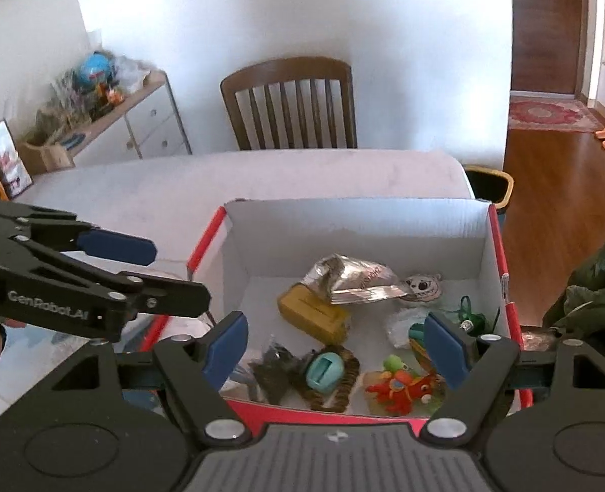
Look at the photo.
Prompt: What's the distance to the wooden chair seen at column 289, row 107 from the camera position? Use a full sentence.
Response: From the viewpoint of this photo, the wooden chair seen at column 289, row 107 is 49.1 inches away.

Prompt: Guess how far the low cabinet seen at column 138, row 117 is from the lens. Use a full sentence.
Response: The low cabinet seen at column 138, row 117 has a depth from the camera of 47.0 inches.

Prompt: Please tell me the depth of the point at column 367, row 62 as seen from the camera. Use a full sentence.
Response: The point at column 367, row 62 sits 45.8 inches from the camera.

